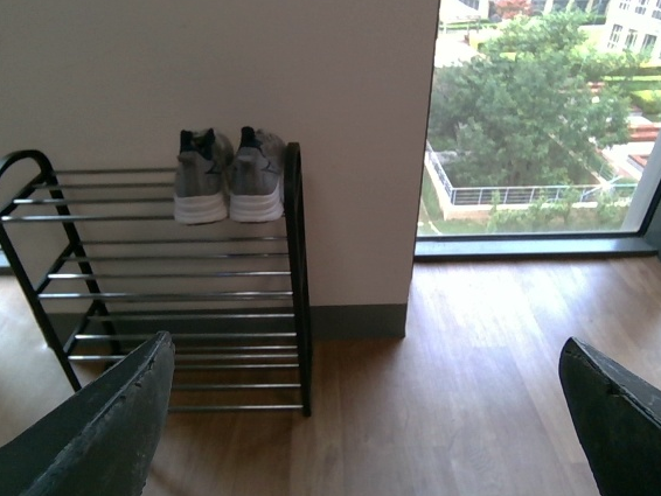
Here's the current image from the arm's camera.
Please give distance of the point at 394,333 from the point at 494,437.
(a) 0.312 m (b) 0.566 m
a
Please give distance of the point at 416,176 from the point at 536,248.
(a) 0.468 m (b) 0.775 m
b
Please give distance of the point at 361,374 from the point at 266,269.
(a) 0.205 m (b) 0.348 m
b
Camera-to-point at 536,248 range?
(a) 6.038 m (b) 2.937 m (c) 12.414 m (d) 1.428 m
d
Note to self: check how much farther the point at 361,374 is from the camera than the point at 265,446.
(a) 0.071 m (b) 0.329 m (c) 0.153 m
c
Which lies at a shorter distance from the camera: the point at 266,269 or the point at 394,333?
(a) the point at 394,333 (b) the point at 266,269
b
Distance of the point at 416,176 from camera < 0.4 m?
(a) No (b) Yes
a
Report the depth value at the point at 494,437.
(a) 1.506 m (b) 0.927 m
b
